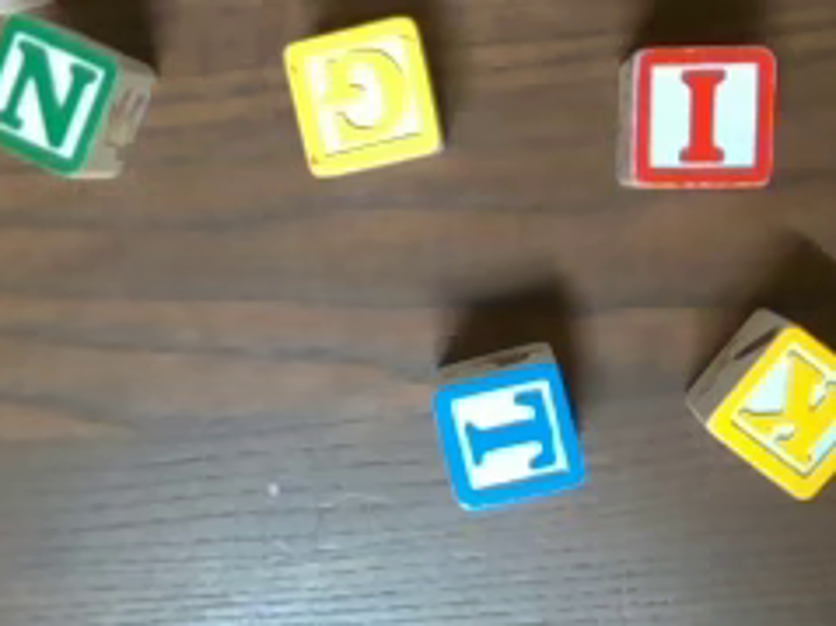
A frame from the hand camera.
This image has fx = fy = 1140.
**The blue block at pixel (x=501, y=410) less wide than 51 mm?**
Yes

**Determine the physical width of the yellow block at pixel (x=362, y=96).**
~30 mm

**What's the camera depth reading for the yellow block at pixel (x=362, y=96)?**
~254 mm

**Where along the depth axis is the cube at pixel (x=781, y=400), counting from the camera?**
~256 mm

